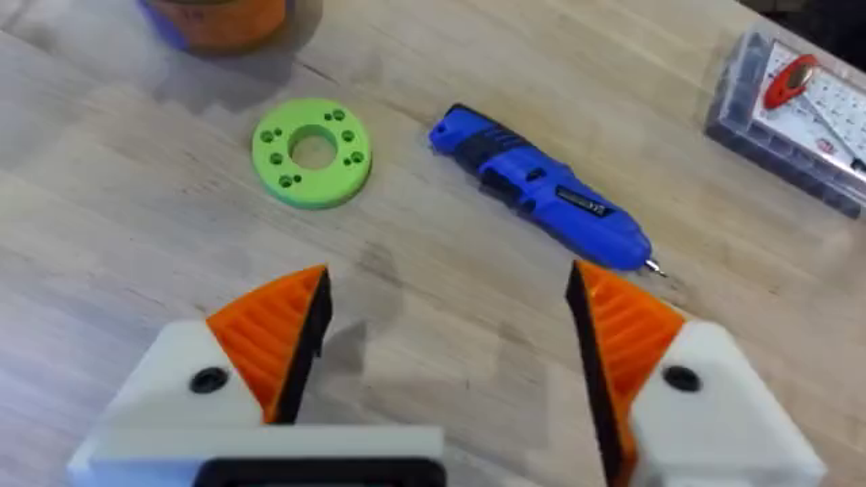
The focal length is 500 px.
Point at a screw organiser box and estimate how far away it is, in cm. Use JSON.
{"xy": [801, 140], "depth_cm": 46.9}
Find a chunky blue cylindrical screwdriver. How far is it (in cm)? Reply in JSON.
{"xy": [524, 177], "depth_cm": 39.6}
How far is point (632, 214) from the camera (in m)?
0.454
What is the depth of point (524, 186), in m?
0.396
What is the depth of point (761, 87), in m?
0.474
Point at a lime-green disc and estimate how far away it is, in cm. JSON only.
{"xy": [311, 188], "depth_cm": 37.5}
